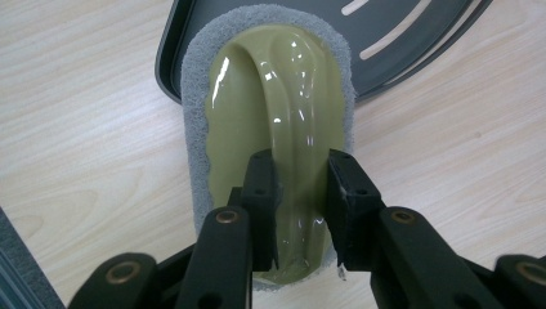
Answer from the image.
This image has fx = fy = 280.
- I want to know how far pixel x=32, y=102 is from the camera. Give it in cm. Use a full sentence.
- Pixel x=32, y=102 sits 22 cm from the camera.
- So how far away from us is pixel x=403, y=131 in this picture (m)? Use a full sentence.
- The z-distance from the camera to pixel x=403, y=131 is 0.26 m.
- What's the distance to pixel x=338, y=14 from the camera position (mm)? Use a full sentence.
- Seen from the camera, pixel x=338, y=14 lies at a depth of 236 mm.
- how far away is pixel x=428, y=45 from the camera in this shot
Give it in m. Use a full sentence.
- The depth of pixel x=428, y=45 is 0.25 m.
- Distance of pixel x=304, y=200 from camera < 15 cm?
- Yes
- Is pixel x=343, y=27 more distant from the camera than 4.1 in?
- Yes
